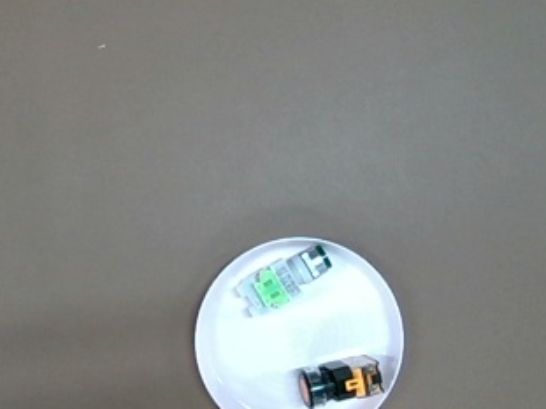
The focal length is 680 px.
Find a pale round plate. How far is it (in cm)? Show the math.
Position in the image: (251, 357)
Edge pixels: (195, 340), (402, 340)
Apparent size = 402 - 195 = 207 px
Physical size ≈ 18.5 cm
Depth = focal length · physical size / apparent size = 680 · 18.5 / 207 = 60.8 cm
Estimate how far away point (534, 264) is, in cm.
61.1
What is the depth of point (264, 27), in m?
0.610
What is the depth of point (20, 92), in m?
0.620
